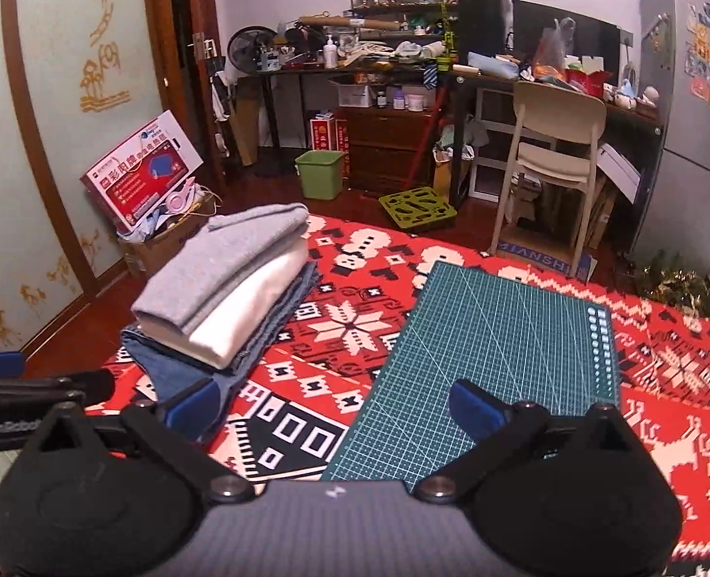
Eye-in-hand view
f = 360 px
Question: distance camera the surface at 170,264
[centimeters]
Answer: 39cm

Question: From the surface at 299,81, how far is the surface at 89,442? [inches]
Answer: 99in

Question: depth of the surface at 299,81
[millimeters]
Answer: 2099mm

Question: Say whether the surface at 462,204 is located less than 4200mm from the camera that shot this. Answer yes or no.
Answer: yes

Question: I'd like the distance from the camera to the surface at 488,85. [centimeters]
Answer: 129cm

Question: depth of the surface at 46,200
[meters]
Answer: 0.99m

